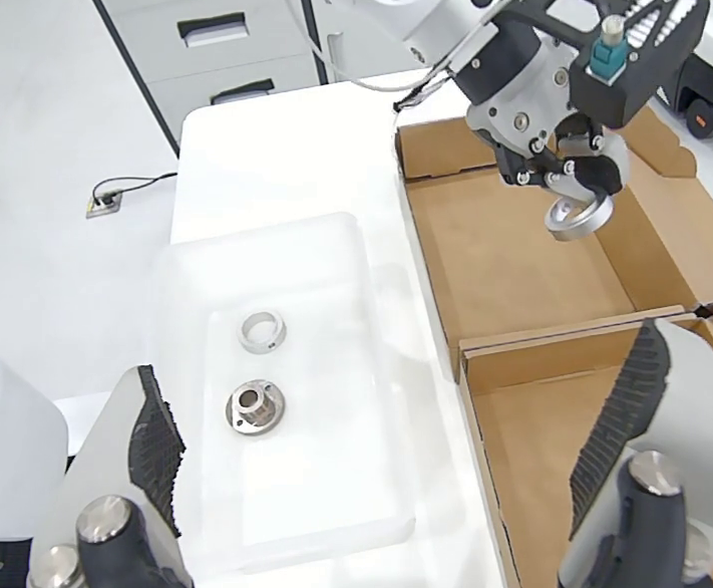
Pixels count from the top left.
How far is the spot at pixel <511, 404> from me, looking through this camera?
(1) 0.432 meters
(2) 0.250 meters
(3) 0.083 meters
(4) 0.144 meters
1
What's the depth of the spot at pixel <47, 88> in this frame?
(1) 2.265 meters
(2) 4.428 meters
1
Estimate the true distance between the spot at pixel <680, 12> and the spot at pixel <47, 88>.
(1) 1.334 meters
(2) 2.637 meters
2
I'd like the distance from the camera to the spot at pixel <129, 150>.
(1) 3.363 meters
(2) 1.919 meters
2
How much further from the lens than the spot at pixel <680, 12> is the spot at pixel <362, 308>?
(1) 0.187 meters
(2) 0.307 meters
2
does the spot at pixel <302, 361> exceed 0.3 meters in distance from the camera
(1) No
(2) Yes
2
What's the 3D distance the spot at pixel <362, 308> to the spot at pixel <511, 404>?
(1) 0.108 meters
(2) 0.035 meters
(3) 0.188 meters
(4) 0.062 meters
3
